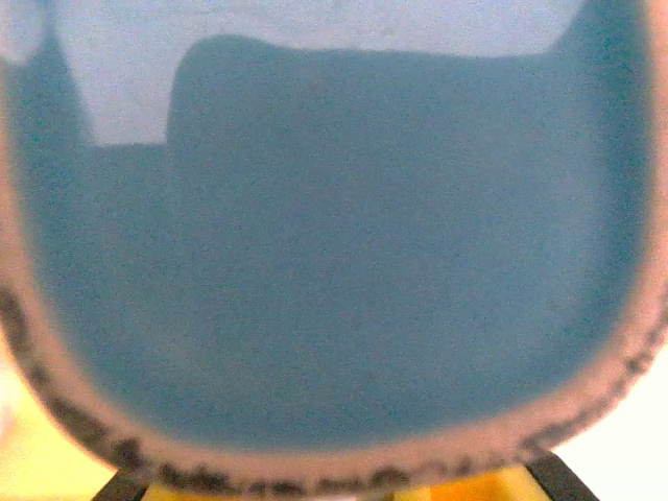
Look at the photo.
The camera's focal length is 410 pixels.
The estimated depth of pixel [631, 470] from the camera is 0.341 meters.
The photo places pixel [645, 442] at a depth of 0.343 meters.
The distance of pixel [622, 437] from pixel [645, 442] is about 0.020 meters.
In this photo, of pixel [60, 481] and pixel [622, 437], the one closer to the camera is pixel [60, 481].
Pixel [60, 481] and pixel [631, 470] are 0.422 meters apart.
